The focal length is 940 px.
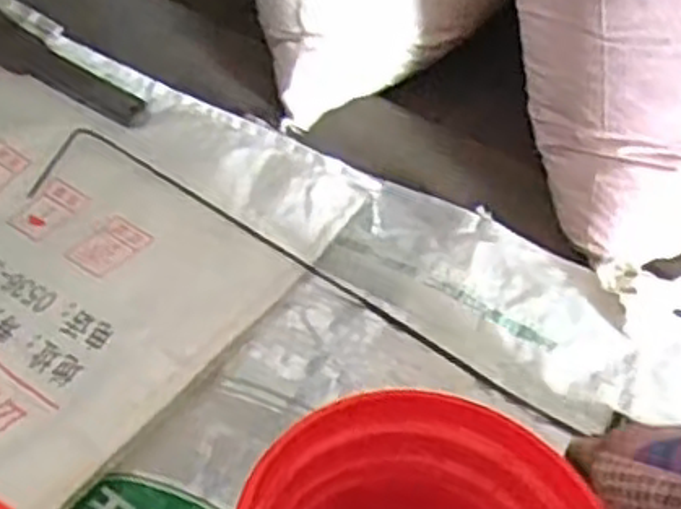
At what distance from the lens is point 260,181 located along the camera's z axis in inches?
33.54

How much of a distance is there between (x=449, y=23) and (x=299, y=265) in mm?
287

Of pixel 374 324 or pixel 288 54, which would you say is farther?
pixel 288 54

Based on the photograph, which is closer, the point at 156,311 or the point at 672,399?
the point at 672,399

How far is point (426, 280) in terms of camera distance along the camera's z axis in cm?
75.9

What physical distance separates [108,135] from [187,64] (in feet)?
0.49

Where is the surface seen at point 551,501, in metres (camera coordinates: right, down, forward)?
(0.109, 0.127, 0.492)

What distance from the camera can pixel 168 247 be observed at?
803mm

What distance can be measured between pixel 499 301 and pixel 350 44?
0.32 m

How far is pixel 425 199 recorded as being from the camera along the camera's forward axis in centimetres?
82.0

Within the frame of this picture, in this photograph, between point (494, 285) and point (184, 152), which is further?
point (184, 152)

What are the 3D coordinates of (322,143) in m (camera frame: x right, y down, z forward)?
(-0.017, -0.104, 0.881)

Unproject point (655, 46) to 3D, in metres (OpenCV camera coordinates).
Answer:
(0.230, -0.152, 0.687)

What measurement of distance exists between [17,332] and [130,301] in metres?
0.09

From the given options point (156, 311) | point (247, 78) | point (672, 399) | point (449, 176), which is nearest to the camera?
point (672, 399)

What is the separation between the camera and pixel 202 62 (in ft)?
3.23

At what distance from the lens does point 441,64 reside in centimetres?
92.0

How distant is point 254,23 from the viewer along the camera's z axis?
1.00 m

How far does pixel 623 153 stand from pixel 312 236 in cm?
26.1

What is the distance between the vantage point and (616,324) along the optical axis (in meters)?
0.72

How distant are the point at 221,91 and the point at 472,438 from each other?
55.6cm

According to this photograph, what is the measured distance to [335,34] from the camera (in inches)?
35.63

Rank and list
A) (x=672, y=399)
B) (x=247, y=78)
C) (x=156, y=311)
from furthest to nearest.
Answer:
(x=247, y=78)
(x=156, y=311)
(x=672, y=399)
